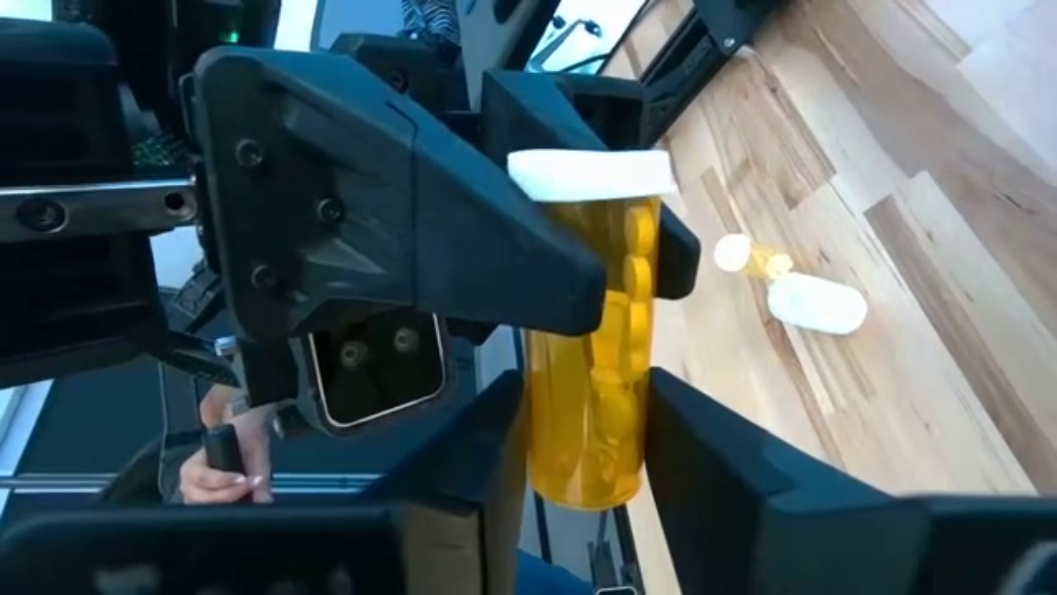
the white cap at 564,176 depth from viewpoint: 0.087 metres
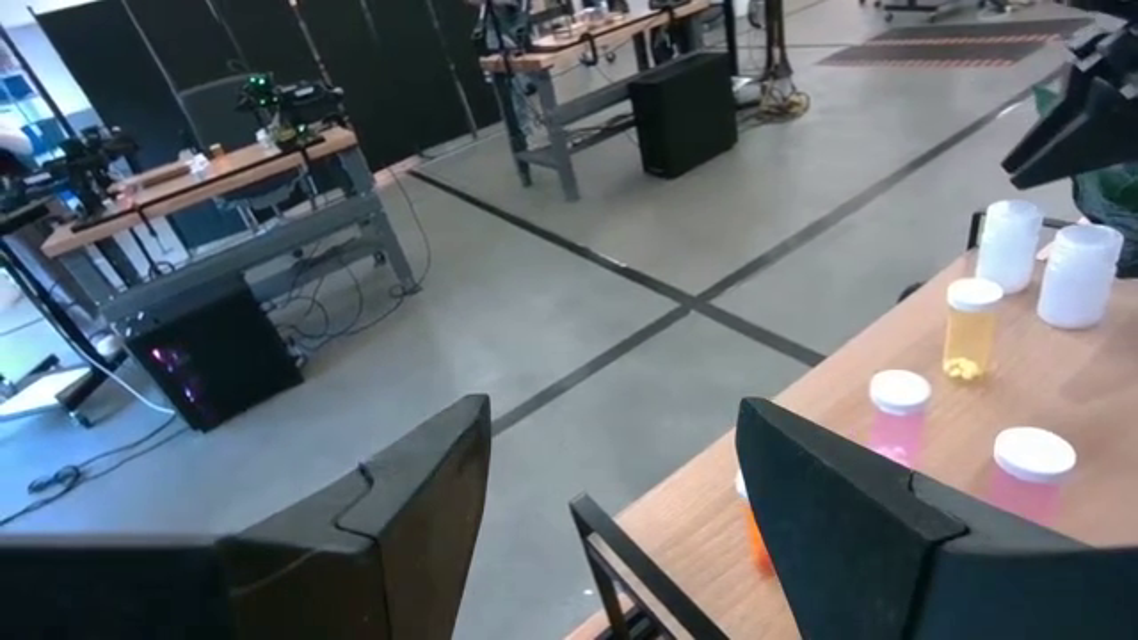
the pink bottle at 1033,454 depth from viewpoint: 0.236 metres
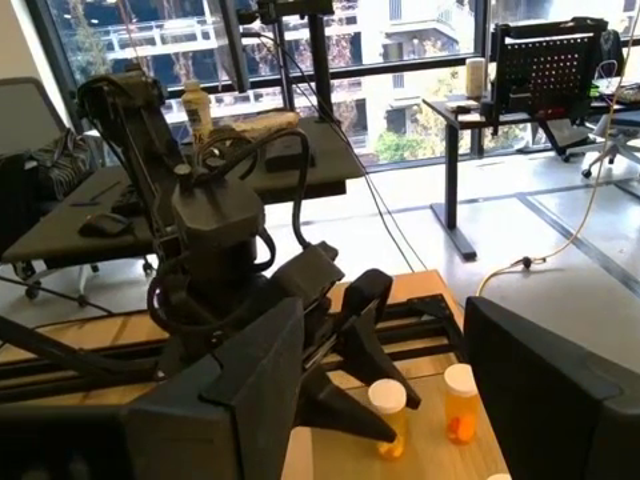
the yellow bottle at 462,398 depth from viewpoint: 0.312 metres
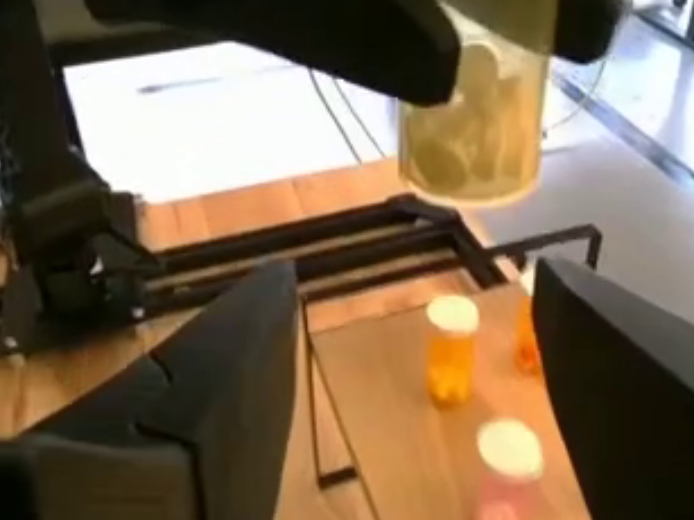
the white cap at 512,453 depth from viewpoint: 0.306 metres
